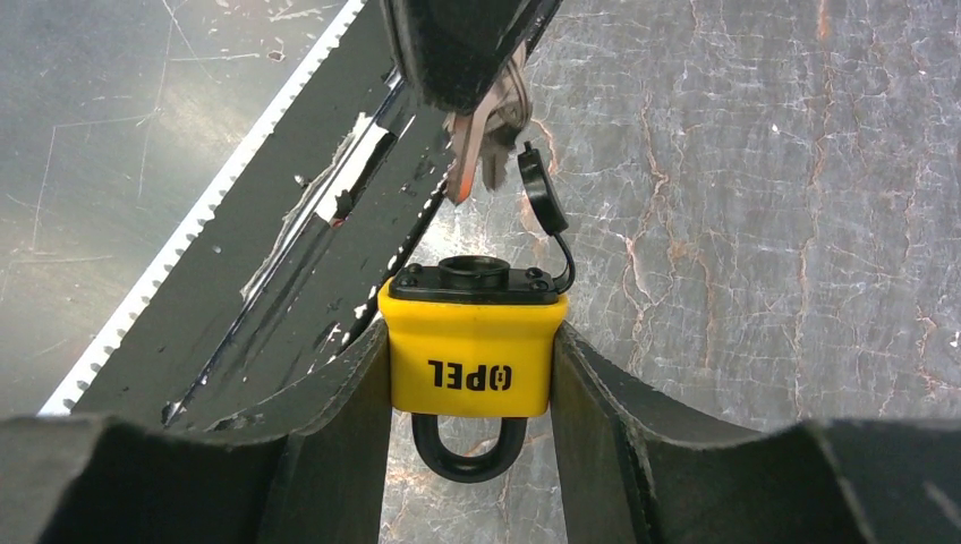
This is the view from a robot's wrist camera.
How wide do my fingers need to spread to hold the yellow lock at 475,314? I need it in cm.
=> Approx. 4.2 cm.
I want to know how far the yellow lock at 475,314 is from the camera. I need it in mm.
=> Approx. 121 mm.
